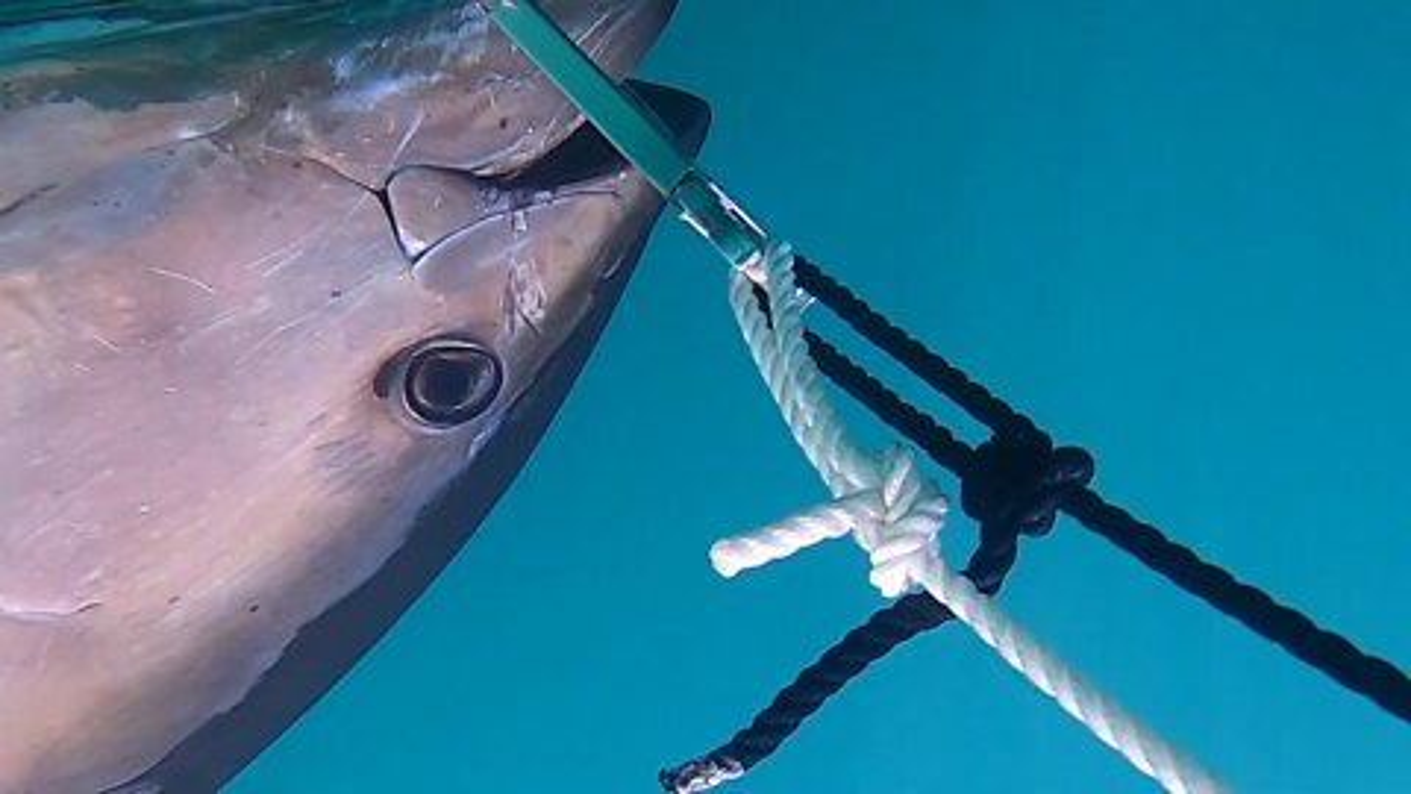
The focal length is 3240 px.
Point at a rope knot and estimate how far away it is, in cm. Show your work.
Pixel: (903, 524)
Edges: (895, 595), (909, 451)
Size in the image = sqrt((909 - 895)^2 + (595 - 451)^2) = 145 px
Actual size ≈ 4.8 cm
Depth = focal length * actual size / size in the image = 3240 * 4.8 / 145 = 107.3 cm
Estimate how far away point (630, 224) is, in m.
1.281
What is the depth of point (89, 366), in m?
1.232
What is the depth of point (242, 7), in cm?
121.3
